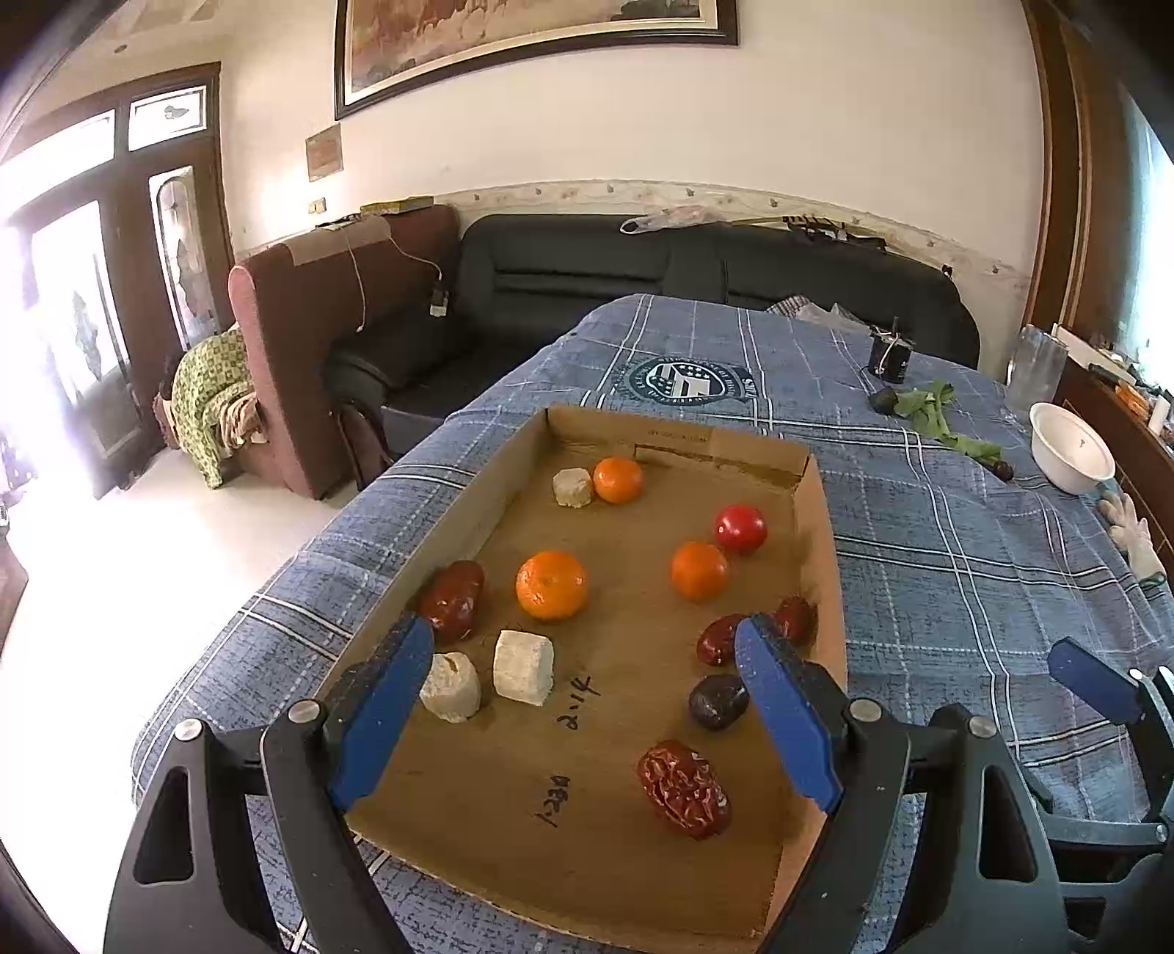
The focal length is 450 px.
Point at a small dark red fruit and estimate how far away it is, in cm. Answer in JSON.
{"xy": [739, 528], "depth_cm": 25.1}
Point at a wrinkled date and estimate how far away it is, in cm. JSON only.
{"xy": [679, 780], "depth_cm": 13.8}
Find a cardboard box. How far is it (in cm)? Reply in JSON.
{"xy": [601, 869], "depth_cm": 12.8}
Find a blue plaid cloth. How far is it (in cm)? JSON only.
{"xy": [963, 574], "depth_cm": 23.7}
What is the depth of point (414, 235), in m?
1.388
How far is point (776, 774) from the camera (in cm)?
15.5
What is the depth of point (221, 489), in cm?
156.3
